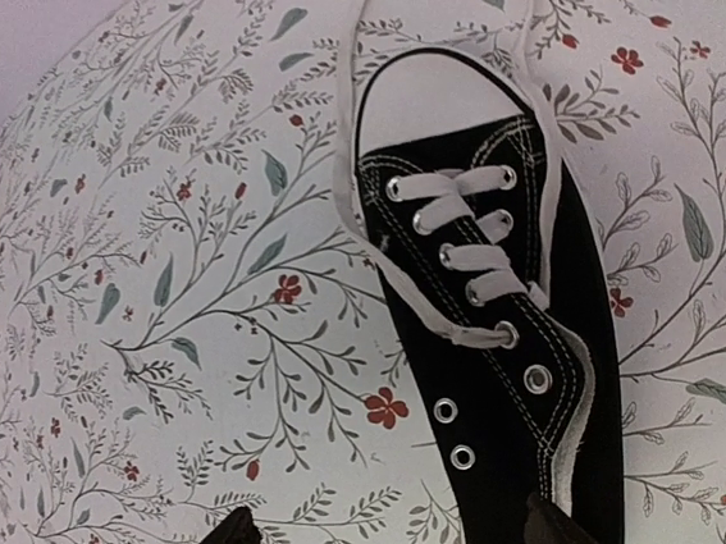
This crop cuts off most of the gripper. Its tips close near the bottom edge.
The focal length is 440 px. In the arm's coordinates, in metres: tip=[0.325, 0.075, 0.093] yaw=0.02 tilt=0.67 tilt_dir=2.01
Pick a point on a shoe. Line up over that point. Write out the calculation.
Shoe: at (478, 236)
Going straight down, the gripper lands at: (441, 476)
Gap right in the image ≈ 0.018 m
Gap up in the image ≈ 0.081 m
Image right, in the arm's axes = (cos(yaw), sin(yaw)) = (cos(0.02), sin(0.02)) = (1.000, 0.020)
Image up, in the arm's axes = (-sin(yaw), cos(yaw)) = (-0.020, 1.000)
Move = gap right × image right + gap up × image up = 0.018 × (1.000, 0.020) + 0.081 × (-0.020, 1.000) = (0.016, 0.081) m
New position = tip + move = (0.325, 0.075) + (0.016, 0.081) = (0.341, 0.156) m
Distance to move = √(0.016² + 0.081²) = 0.083 m
Lined up already (within 0.02 m)? 0.083 ≥ 0.02, so no
